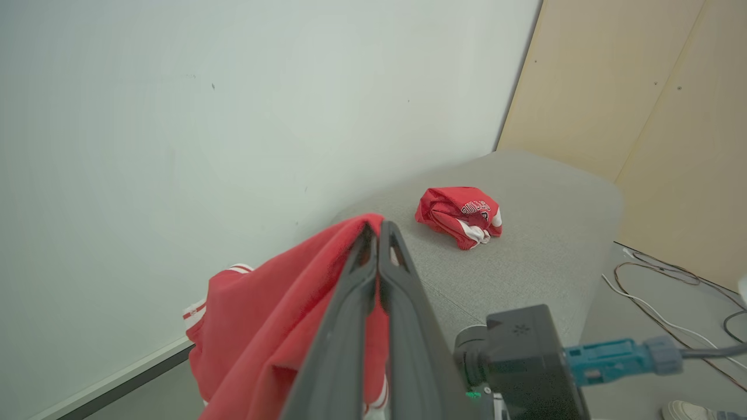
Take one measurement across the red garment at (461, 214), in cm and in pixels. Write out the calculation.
Real span ~ 11.8 cm
Opposite edges: (449, 234), (478, 189)
Span in pixels = sqrt((478 - 449)**2 + (234 - 189)**2) = 54 px
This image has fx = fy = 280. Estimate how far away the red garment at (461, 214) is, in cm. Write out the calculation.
Depth = focal length * real span / span in pixels = 280 * 11.8 / 54 = 61.2 cm
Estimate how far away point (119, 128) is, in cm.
42.8
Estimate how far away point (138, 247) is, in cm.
51.4
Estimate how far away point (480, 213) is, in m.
0.58
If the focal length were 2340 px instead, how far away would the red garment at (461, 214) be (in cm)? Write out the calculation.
Depth = focal length * real span / span in pixels = 2340 * 11.8 / 54 = 511.3 cm
